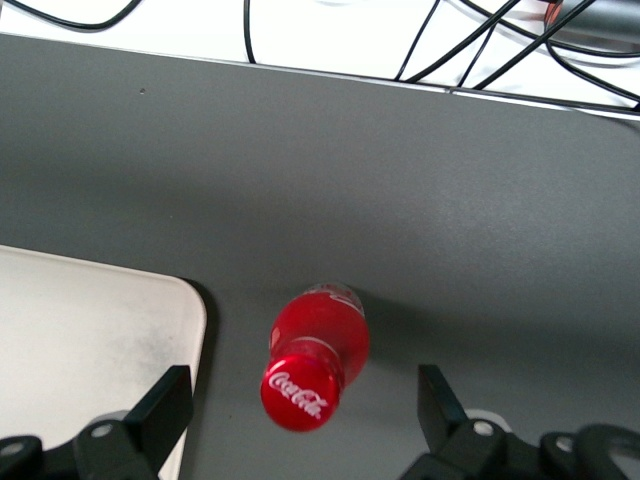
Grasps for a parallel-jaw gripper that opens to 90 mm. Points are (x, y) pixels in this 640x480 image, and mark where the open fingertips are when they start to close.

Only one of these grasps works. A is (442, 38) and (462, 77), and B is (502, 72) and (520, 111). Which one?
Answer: A

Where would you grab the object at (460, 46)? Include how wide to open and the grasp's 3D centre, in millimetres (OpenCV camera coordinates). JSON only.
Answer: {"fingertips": [[441, 44], [457, 74]], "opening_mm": 28, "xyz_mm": [101, -147, 309]}

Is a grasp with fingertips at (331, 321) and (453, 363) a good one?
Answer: No

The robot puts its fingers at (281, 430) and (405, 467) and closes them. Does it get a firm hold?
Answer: No

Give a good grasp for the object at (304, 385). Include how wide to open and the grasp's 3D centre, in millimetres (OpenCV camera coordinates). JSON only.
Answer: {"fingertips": [[248, 347], [370, 385]], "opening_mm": 50, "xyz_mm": [-6, 49, 150]}

